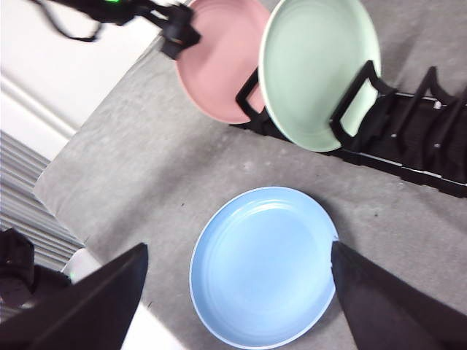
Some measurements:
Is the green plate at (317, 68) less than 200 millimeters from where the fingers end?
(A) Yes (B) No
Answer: (B) No
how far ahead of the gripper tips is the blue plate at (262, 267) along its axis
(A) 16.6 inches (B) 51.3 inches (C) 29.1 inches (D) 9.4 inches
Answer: (D) 9.4 inches
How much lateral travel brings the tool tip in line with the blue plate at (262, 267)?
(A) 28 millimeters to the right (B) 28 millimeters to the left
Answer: (A) 28 millimeters to the right
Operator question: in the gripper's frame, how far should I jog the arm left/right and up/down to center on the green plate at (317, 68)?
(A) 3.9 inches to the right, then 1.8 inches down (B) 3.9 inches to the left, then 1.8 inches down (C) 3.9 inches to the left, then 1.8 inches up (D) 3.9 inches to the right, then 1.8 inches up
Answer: (D) 3.9 inches to the right, then 1.8 inches up
